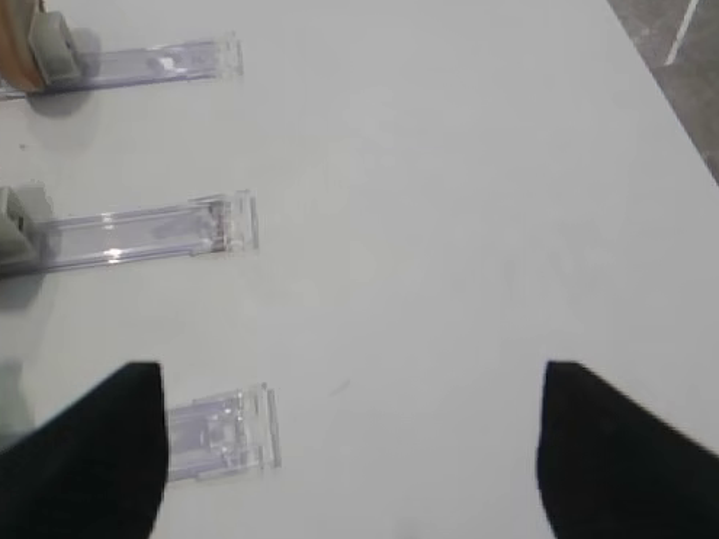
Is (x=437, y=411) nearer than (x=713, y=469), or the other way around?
(x=713, y=469)

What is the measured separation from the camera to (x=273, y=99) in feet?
1.543

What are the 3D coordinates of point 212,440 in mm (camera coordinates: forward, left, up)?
(333, 69, -80)

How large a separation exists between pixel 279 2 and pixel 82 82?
0.514 ft

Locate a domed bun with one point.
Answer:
[3,7]

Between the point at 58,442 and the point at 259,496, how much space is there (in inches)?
9.54

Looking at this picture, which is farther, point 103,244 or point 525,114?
point 525,114

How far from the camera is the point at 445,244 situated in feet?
1.317

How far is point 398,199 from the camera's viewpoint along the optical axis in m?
0.421

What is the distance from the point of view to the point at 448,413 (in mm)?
343

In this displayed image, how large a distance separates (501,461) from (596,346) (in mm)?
82

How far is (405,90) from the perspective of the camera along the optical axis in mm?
475

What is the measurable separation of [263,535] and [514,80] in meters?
0.332

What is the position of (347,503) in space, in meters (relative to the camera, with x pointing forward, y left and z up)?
(0.317, 0.005, -0.104)

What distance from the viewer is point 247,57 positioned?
1.624 ft

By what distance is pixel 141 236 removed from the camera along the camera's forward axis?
0.404 m

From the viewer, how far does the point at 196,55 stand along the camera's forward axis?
1.626ft

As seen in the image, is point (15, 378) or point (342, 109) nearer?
point (15, 378)
